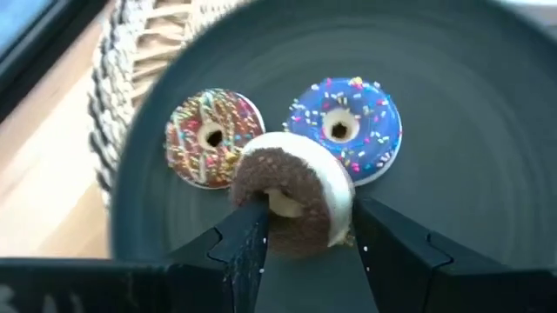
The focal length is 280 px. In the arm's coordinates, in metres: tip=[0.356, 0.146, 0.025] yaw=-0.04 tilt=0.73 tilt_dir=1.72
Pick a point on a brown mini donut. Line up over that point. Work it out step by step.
Brown mini donut: at (291, 202)
Where the gripper would land: (307, 208)
Gap right in the picture ~ -0.005 m
Gap up in the picture ~ 0.001 m
Picture right, in the arm's axes = (cos(yaw), sin(yaw)) = (cos(-0.04), sin(-0.04)) = (0.999, -0.040)
Picture up, in the arm's axes = (-sin(yaw), cos(yaw)) = (0.040, 0.999)
Move = gap right * picture right + gap up * picture up = -0.005 * (0.999, -0.040) + 0.001 * (0.040, 0.999) = (-0.005, 0.001) m
Goal = tip + move = (0.356, 0.146) + (-0.005, 0.001) = (0.351, 0.147) m
Distance to move = sqrt((-0.005)**2 + 0.001**2) = 0.005 m
Lined up before moving (within 0.02 m)? 0.005 < 0.02, so yes
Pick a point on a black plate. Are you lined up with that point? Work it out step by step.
Black plate: at (452, 174)
Where the gripper would land: (307, 208)
Gap right in the picture ~ 0.061 m
Gap up in the picture ~ 0.015 m
Picture right, in the arm's axes = (cos(yaw), sin(yaw)) = (cos(-0.04), sin(-0.04)) = (0.999, -0.040)
Picture up, in the arm's axes = (-sin(yaw), cos(yaw)) = (0.040, 0.999)
Move = gap right * picture right + gap up * picture up = 0.061 * (0.999, -0.040) + 0.015 * (0.040, 0.999) = (0.062, 0.013) m
Goal = tip + move = (0.356, 0.146) + (0.062, 0.013) = (0.418, 0.159) m
Distance to move = sqrt(0.062**2 + 0.013**2) = 0.063 m
Lined up (within 0.02 m)? 0.063 >= 0.02, so no
